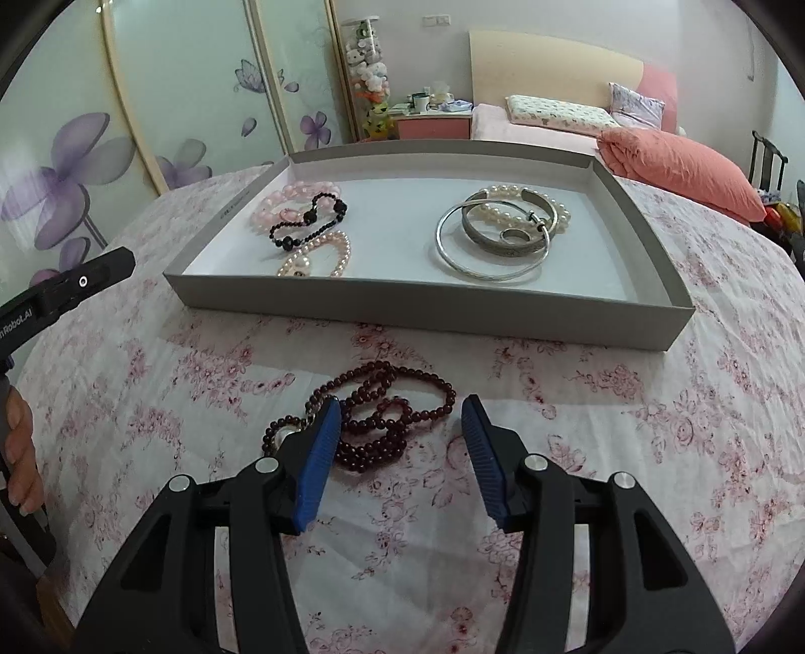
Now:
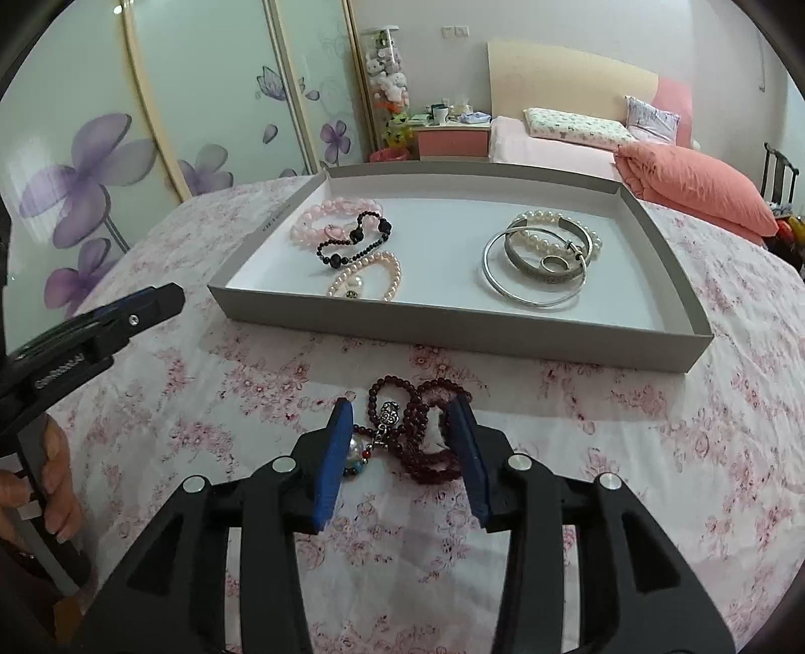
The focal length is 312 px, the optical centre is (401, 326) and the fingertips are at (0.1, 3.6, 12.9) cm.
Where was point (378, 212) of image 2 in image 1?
[335, 193]
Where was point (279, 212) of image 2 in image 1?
[238, 199]
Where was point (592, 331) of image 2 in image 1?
[553, 303]
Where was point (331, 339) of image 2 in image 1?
[277, 321]
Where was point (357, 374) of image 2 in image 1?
[298, 356]
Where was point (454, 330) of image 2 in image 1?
[398, 306]
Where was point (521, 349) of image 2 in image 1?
[472, 325]
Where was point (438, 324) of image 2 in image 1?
[381, 300]
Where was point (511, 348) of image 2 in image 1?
[459, 324]
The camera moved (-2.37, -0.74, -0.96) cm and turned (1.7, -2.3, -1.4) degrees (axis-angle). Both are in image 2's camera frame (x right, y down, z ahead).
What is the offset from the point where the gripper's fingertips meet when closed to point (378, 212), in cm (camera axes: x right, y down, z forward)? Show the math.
Match in image 1: (335, 193)
Lens distortion: too large to triangulate
Depth by eye ≈ 26.6 cm
Right of the camera ≈ -2.1 cm
Down from the camera ≈ -10.3 cm
From the fingertips = (right, down, depth) - fingertips = (-2.1, -10.3, 26.6) - (0.1, 3.6, 12.9) = (-2.2, -13.9, 13.7) cm
Between the fingers? no
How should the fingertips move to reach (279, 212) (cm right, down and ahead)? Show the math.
Match in image 1: (238, 199)
Lens distortion: too large to triangulate
Depth by eye ≈ 25.5 cm
Right of the camera ≈ -11.2 cm
Down from the camera ≈ -10.5 cm
From the fingertips = (right, down, depth) - fingertips = (-11.2, -10.5, 25.5) - (0.1, 3.6, 12.9) = (-11.3, -14.1, 12.6) cm
Between the fingers? no
